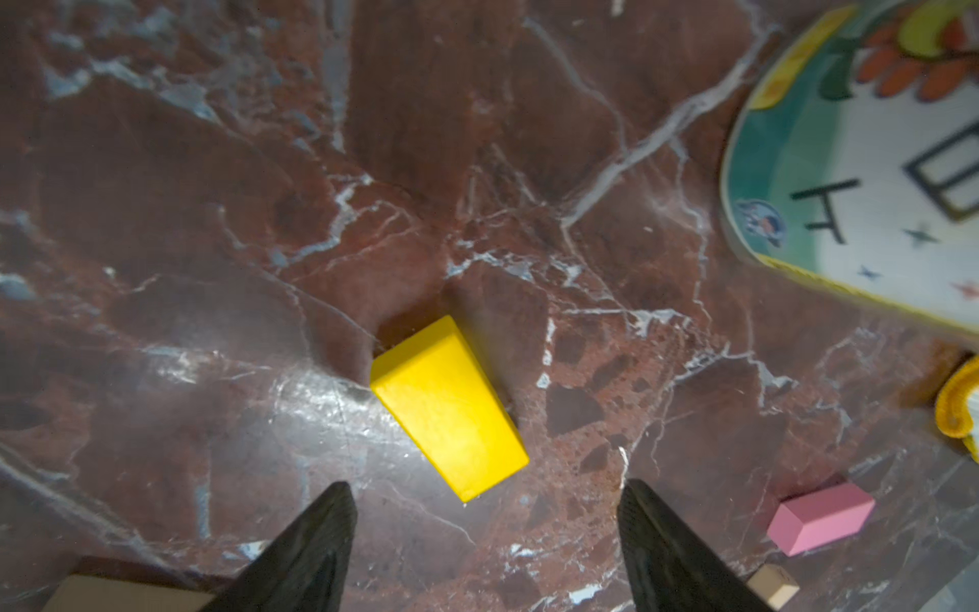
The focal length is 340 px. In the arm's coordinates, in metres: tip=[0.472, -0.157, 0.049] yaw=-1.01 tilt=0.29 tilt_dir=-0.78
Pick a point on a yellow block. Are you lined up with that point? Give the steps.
Yellow block: pixel (447, 408)
Going straight down, the gripper lands at: (470, 441)
Offset right in the picture ≈ -0.006 m
Offset up in the picture ≈ 0.015 m
Picture right, in the arm's axes = (cos(yaw), sin(yaw)) = (cos(-1.01), sin(-1.01)) = (0.532, -0.847)
Picture up, in the arm's axes = (-sin(yaw), cos(yaw)) = (0.847, 0.532)
Move = offset right · picture right + offset up · picture up = -0.006 · (0.532, -0.847) + 0.015 · (0.847, 0.532) = (0.010, 0.013) m
Target = tip + move = (0.472, -0.157) + (0.010, 0.013) = (0.482, -0.144) m
Distance to move = √(0.010² + 0.013²) = 0.016 m
Lined up (within 0.02 m)? 0.016 < 0.02, so yes
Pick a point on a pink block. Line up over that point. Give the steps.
Pink block: pixel (819, 516)
Going straight down, the gripper lands at: (470, 441)
Offset right in the picture ≈ 0.216 m
Offset up in the picture ≈ -0.112 m
Picture right, in the arm's axes = (cos(yaw), sin(yaw)) = (cos(-1.01), sin(-1.01)) = (0.532, -0.847)
Picture up, in the arm's axes = (-sin(yaw), cos(yaw)) = (0.847, 0.532)
Move = offset right · picture right + offset up · picture up = 0.216 · (0.532, -0.847) + (-0.112) · (0.847, 0.532) = (0.020, -0.243) m
Target = tip + move = (0.472, -0.157) + (0.020, -0.243) = (0.492, -0.400) m
Distance to move = √(0.020² + (-0.243)²) = 0.244 m
Already lined up (within 0.02 m)? 0.244 ≥ 0.02, so no
